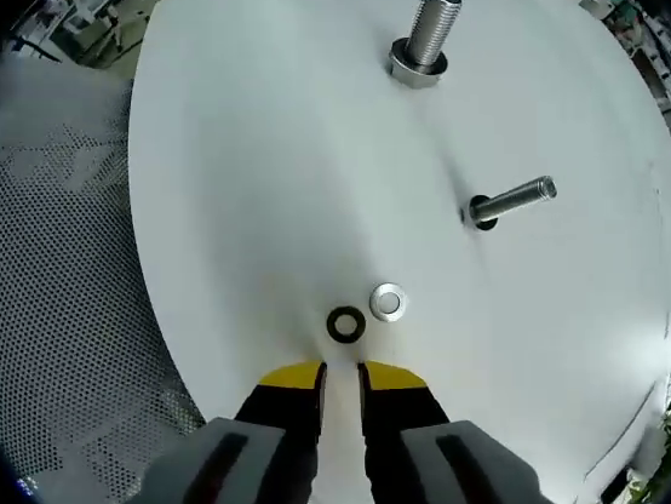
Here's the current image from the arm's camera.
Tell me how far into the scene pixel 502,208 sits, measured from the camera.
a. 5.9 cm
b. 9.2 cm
b

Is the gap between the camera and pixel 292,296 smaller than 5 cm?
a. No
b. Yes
a

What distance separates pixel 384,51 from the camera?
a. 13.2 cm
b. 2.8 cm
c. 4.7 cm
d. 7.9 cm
a

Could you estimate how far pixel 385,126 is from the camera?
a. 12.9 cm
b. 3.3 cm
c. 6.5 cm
a

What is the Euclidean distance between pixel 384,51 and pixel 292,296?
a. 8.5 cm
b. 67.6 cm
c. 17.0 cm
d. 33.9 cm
c

